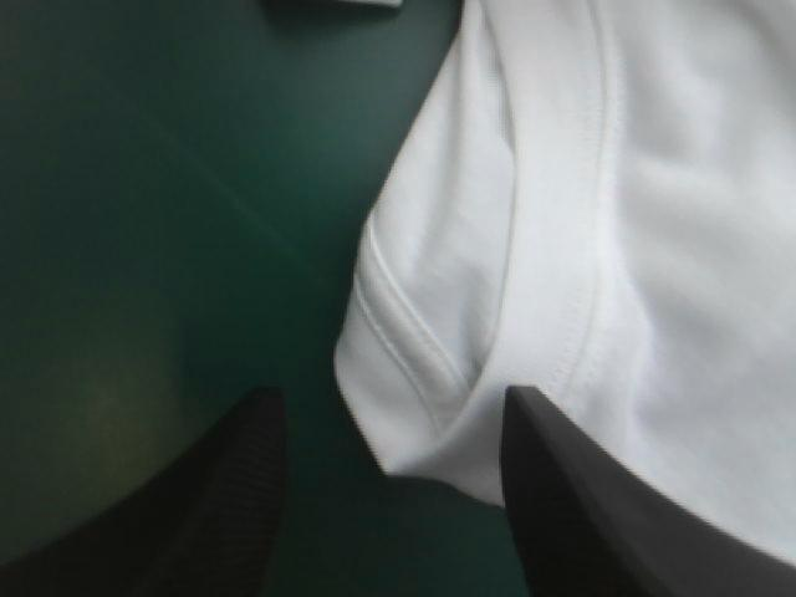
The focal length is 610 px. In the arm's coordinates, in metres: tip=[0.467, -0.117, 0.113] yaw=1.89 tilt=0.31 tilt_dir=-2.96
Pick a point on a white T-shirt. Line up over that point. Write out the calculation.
White T-shirt: at (578, 236)
Going straight down, the gripper lands at: (397, 407)
Offset right in the picture ≈ 0.041 m
Offset up in the picture ≈ 0.036 m
Picture right, in the arm's axes = (cos(yaw), sin(yaw)) = (cos(1.89), sin(1.89)) = (-0.314, 0.949)
Picture up, in the arm's axes = (-sin(yaw), cos(yaw)) = (-0.949, -0.314)
Move = offset right · picture right + offset up · picture up = 0.041 · (-0.314, 0.949) + 0.036 · (-0.949, -0.314) = (-0.047, 0.028) m
New position = tip + move = (0.467, -0.117) + (-0.047, 0.028) = (0.420, -0.089) m
Length of the move = √((-0.047)² + 0.028²) = 0.055 m
Lined up before the move (within 0.02 m)? 0.055 ≥ 0.02, so no
